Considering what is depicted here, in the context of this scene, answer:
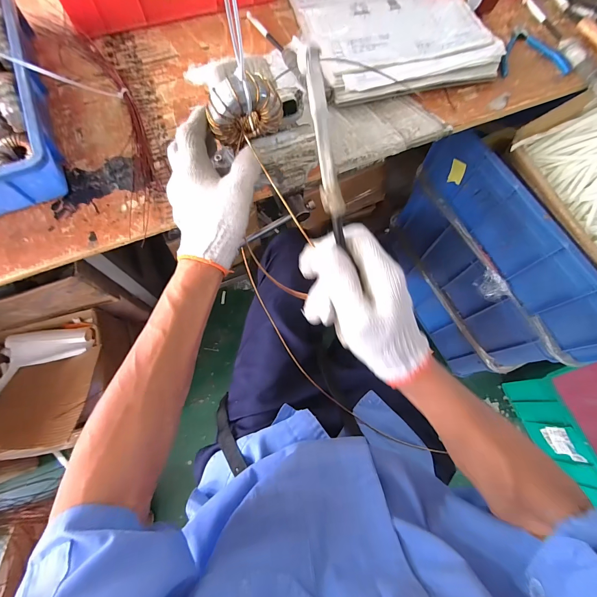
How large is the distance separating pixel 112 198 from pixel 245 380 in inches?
13.57

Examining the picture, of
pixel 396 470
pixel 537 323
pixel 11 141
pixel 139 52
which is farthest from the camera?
pixel 537 323

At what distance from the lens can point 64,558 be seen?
216 mm

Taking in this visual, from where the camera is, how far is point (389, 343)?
0.877ft

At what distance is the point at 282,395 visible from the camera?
485 mm

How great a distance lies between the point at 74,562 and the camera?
0.215m

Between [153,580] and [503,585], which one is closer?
[153,580]

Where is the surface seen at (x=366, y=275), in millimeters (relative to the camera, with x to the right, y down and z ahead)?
(57, -19, 265)

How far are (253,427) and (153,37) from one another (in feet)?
2.336

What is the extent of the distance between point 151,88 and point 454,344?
103.6cm

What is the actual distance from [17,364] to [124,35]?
2.713 ft

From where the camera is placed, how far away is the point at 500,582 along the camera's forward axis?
280 millimetres

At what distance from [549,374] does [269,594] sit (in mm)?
968

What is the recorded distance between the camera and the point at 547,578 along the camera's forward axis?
24.5cm

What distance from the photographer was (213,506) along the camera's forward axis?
1.217ft

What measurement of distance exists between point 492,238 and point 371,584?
0.703m

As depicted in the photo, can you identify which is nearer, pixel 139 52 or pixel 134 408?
pixel 134 408

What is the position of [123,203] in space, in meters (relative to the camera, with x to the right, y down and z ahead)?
(-0.261, -0.142, 0.473)

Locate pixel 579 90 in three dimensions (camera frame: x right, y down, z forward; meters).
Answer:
(0.508, -0.376, 0.574)

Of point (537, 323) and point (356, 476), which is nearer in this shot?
point (356, 476)

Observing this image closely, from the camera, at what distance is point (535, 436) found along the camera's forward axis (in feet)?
3.359

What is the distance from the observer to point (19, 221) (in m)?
0.455

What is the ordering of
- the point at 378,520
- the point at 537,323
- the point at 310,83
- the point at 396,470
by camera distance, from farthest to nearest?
the point at 537,323 > the point at 396,470 > the point at 378,520 > the point at 310,83
